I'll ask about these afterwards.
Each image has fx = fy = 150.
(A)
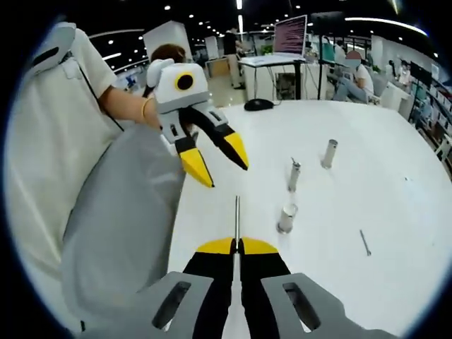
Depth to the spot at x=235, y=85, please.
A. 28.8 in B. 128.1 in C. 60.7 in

B.

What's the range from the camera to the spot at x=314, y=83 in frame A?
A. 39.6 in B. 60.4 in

B.

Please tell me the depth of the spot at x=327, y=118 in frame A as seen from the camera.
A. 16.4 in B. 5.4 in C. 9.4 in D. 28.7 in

A.

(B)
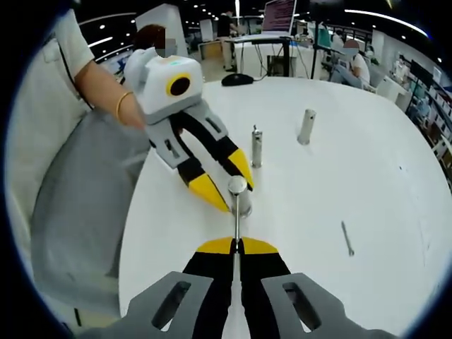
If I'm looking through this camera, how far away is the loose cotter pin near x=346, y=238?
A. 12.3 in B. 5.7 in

B.

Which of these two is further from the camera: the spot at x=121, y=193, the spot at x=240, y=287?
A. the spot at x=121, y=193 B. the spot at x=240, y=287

A.

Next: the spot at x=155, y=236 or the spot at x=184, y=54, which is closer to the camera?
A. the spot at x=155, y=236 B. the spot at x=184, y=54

A.

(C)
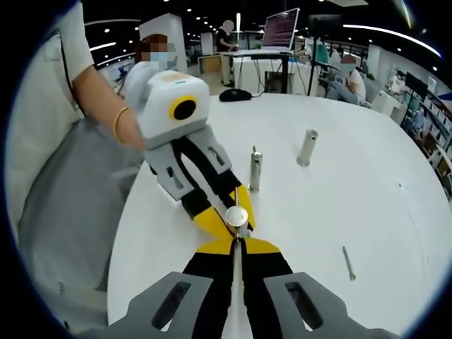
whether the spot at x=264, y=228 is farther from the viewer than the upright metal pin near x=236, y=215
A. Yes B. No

A.

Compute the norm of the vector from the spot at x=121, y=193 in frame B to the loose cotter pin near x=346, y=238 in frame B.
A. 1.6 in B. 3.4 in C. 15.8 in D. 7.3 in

C.

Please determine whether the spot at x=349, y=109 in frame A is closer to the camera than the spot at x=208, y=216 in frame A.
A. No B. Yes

A.

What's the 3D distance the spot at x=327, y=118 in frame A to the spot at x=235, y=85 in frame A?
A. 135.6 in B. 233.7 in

A.

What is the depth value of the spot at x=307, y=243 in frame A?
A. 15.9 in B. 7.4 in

B.

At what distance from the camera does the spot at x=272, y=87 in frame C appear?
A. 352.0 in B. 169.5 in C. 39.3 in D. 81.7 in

D.

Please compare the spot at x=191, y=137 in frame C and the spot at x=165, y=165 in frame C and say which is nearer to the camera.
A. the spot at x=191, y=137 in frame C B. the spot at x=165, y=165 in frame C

B.

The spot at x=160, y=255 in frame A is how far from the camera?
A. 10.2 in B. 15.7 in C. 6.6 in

A.

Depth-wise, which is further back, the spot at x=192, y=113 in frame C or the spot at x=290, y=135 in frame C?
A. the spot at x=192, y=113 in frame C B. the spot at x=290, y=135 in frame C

B.

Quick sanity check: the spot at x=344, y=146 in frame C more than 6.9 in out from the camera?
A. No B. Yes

B.

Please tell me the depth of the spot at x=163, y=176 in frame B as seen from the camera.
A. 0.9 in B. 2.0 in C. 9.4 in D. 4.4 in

C.

